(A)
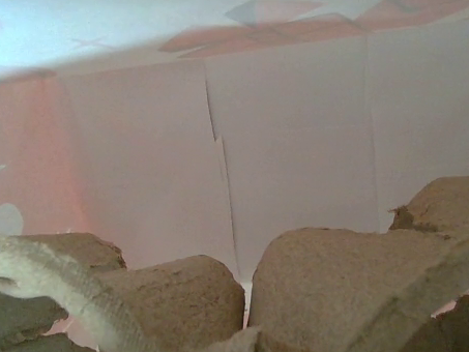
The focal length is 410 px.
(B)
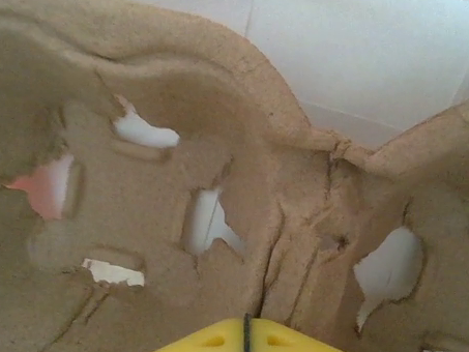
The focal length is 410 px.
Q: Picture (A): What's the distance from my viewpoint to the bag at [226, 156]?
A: 18.0 centimetres.
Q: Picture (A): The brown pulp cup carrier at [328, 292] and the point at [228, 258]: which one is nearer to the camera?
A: The brown pulp cup carrier at [328, 292].
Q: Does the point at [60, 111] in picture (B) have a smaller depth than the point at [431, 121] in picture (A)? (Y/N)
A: Y.
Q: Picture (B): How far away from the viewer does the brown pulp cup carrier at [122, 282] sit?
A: 14.3 centimetres.
